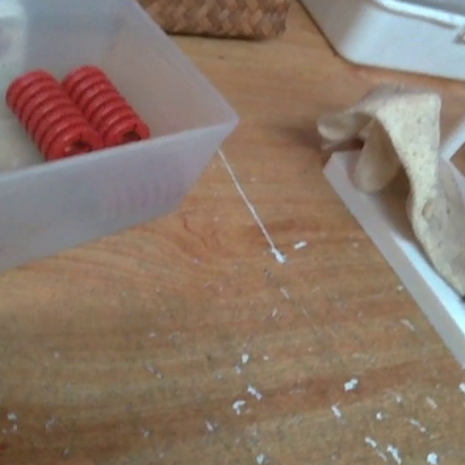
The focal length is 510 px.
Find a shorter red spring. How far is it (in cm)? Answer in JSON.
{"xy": [57, 126], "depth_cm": 25.2}
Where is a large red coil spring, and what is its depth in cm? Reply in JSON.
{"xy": [88, 87], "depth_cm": 28.1}
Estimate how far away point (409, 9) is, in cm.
45.0
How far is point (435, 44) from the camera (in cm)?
50.1
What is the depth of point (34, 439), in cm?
18.6
